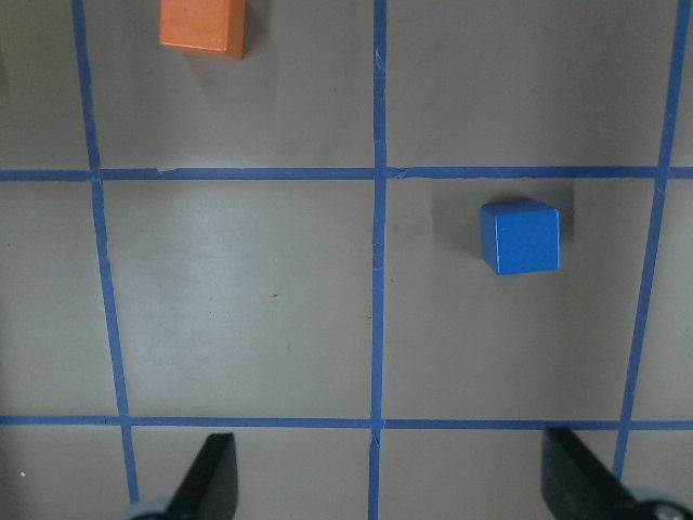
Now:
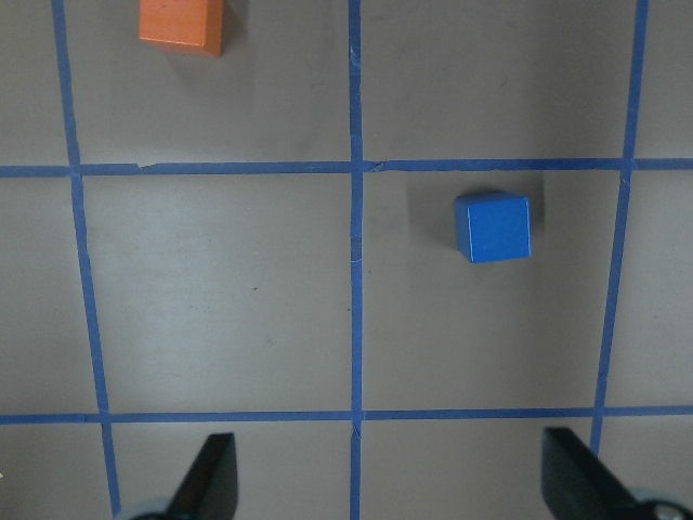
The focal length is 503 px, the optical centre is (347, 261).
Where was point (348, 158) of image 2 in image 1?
[371, 164]
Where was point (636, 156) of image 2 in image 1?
[671, 164]
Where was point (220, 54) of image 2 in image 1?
[242, 59]
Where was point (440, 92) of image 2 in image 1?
[467, 97]
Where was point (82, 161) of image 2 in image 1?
[103, 166]
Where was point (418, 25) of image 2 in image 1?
[446, 27]
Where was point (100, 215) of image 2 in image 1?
[120, 220]
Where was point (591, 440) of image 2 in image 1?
[616, 454]
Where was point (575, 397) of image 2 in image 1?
[601, 409]
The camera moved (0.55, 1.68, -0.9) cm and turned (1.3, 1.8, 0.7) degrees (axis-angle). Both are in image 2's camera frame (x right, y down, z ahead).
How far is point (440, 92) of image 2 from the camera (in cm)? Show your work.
Same point in image 1: (467, 97)
Lens distortion: small
Corrected for the turn = (467, 97) rotated by (-1.3, -1.8, -0.7) degrees = (448, 109)
Shift in y = 109 - 92 = 17 px
Pixels from centre = 109 - 261 = -152 px
Depth = (focal length × move down - pixels from centre × move ahead) / shift = (503 × 1.68 - (-152) × (-0.9)) / 17 = (845.04 - 136.8) / 17 = 708.24 / 17 = 41.7 cm
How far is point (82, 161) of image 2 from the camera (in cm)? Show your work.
Same point in image 1: (103, 166)
Lens distortion: small
Corrected for the turn = (103, 166) rotated by (-1.3, -1.8, -0.7) degrees = (83, 179)
Shift in y = 179 - 161 = 18 px
Pixels from centre = 179 - 261 = -82 px
Depth = (focal length × move down - pixels from centre × move ahead) / shift = (503 × 1.68 - (-82) × (-0.9)) / 18 = (845.04 - 73.8) / 18 = 771.24 / 18 = 42.8 cm
